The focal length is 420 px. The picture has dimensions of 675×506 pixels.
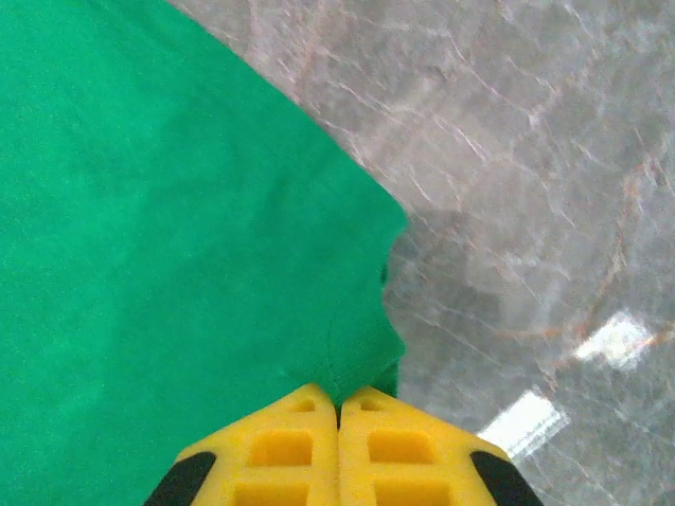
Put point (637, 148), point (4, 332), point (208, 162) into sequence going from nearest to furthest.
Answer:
point (637, 148)
point (208, 162)
point (4, 332)

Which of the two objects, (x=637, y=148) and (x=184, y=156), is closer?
(x=637, y=148)

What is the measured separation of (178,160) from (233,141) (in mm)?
25

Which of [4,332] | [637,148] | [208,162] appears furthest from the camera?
[4,332]

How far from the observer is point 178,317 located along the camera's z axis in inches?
6.88

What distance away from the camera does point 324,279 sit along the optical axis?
0.162 m

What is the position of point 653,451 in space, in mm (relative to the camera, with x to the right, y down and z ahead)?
(108, 68, 140)

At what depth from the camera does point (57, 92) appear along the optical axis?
182mm

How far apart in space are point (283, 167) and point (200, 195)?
0.120 ft

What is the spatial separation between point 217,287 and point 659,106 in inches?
6.78

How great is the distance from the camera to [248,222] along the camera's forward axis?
16.6cm

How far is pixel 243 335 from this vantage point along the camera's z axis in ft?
0.556

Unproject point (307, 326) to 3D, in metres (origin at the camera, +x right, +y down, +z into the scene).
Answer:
(-0.012, 0.029, 0.164)

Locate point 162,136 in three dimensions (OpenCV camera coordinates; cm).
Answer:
(-7.2, -4.8, 17.0)

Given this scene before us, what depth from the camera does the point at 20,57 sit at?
0.185 metres

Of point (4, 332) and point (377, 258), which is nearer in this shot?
point (377, 258)

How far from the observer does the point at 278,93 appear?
0.162 m

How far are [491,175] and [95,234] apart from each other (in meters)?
0.165

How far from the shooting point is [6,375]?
19.3 cm

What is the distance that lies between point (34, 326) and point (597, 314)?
0.770 feet

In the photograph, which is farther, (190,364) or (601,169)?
(190,364)

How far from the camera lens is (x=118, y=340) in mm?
181
